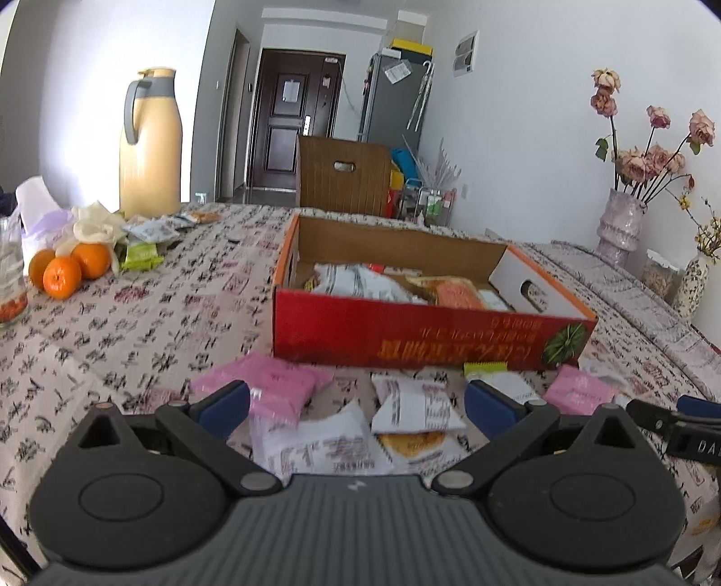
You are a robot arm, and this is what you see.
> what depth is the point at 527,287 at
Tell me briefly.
I'd say 0.42 meters.
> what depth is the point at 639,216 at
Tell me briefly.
I'd say 0.64 meters.
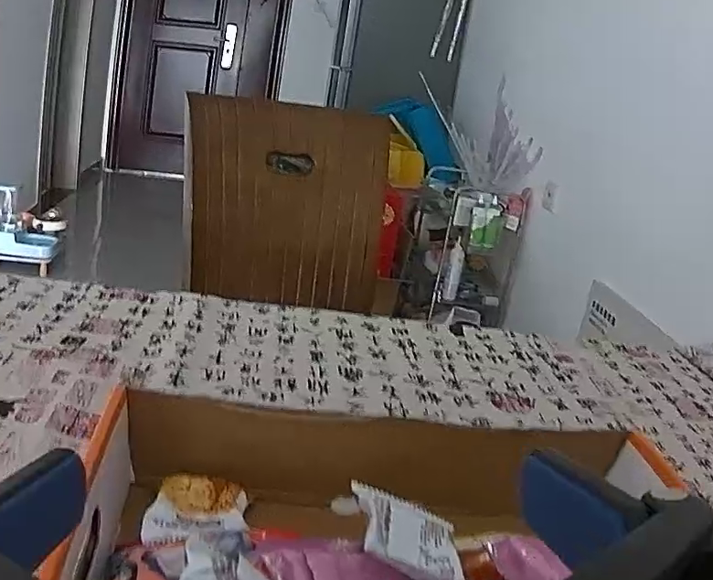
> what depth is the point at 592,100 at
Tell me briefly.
I'd say 1.78 meters.
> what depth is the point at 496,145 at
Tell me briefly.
I'd say 2.50 meters.
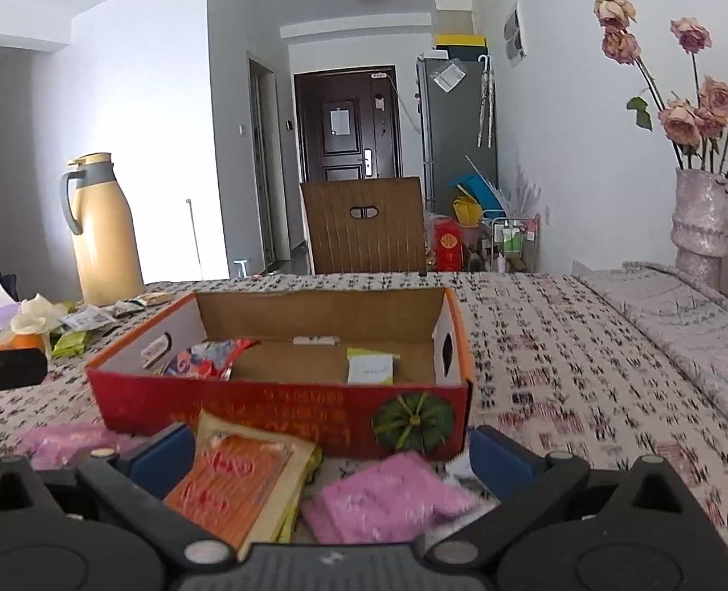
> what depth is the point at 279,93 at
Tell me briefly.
I'd say 4.09 meters.
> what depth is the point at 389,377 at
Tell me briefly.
I'd say 0.38 meters.
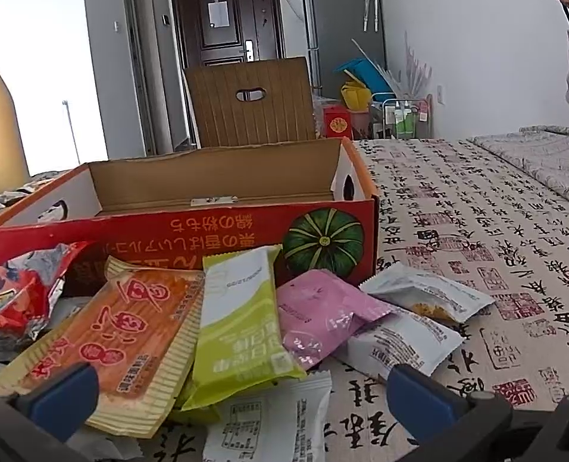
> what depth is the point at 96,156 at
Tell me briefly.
I'd say 2.82 meters.
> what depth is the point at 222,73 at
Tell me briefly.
I'd say 1.33 meters.
